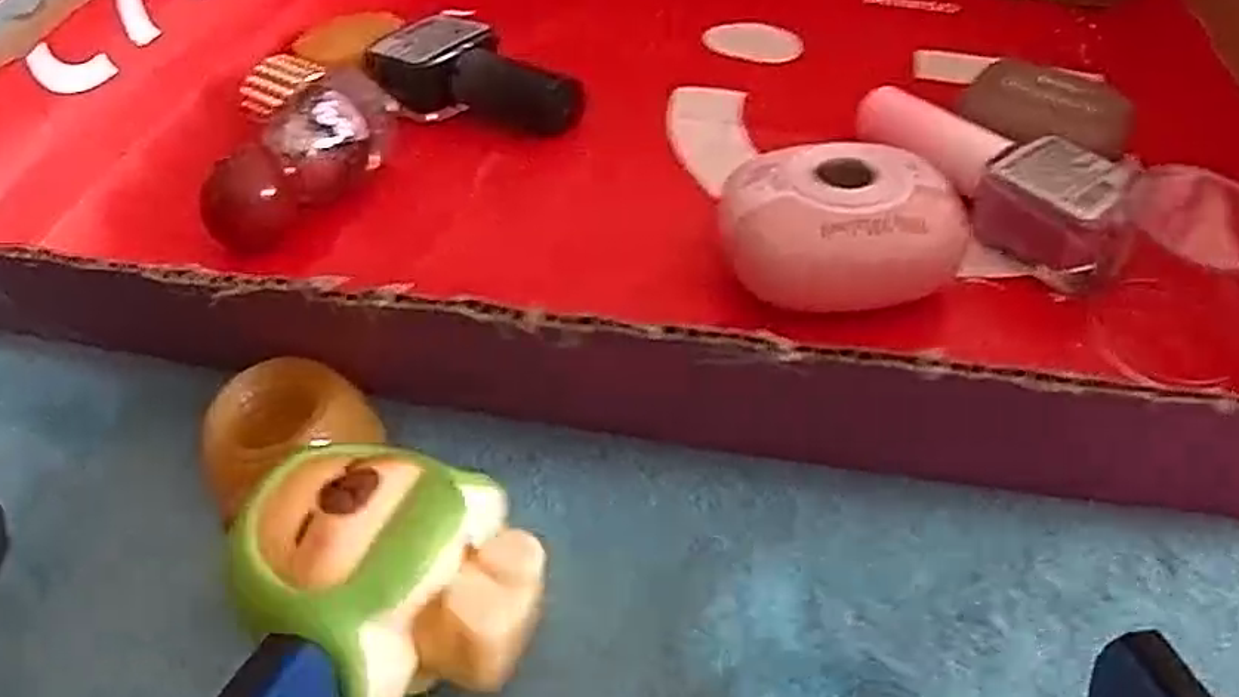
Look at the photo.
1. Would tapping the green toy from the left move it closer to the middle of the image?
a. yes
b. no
a.
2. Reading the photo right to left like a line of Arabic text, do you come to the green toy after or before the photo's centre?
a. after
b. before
a.
